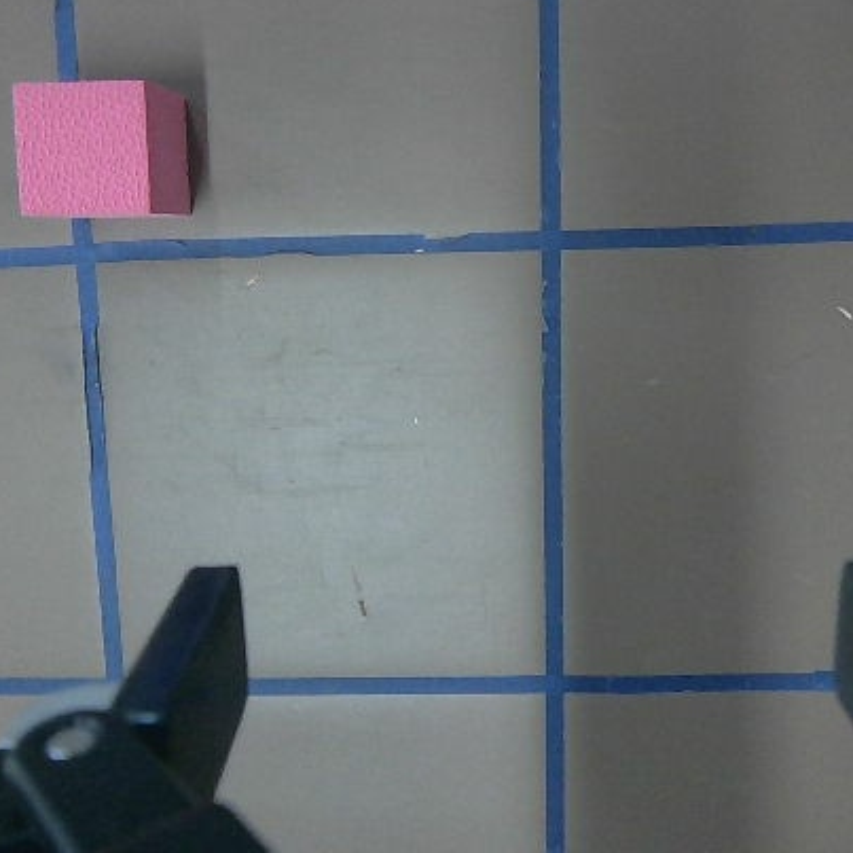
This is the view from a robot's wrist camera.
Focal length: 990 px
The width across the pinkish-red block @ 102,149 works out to 8.1 cm.
